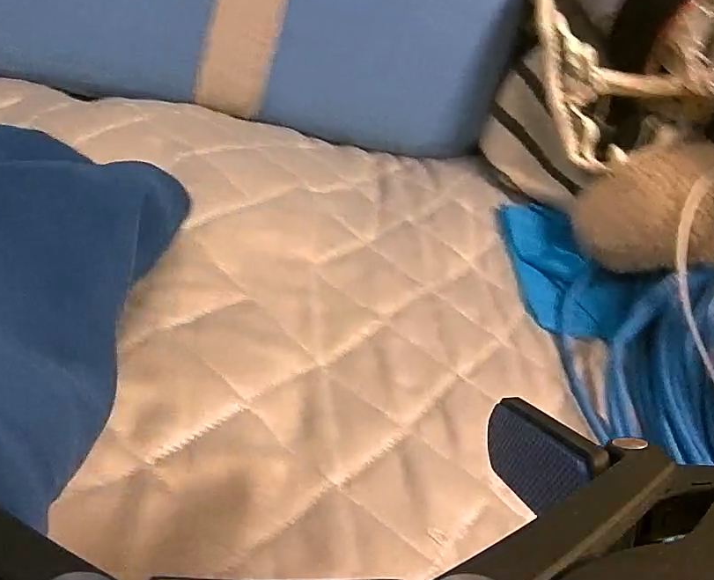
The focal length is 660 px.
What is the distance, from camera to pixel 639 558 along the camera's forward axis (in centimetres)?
6.5

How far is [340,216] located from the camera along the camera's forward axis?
35.8 cm

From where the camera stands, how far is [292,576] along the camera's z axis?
0.185 metres

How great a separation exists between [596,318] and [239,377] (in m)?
0.208

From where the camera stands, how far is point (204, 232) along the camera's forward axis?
29.8 centimetres

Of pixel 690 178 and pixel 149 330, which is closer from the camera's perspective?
pixel 149 330

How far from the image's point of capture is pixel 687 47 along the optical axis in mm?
364

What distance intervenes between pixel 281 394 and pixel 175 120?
19.0cm

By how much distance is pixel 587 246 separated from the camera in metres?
0.381

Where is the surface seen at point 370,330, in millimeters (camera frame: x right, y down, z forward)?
(6, 18, 294)

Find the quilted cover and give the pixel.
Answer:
(328,316)

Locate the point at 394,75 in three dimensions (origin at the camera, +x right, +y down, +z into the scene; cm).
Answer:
(2.7, -13.9, 41.8)

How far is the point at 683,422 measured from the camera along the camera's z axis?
11.18 inches

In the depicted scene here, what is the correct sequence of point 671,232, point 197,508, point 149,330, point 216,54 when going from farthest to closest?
point 216,54, point 671,232, point 149,330, point 197,508

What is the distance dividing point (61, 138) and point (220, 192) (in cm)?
9.1

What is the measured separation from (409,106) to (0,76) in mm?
275

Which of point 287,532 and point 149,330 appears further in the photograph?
point 149,330

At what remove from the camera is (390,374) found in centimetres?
27.5
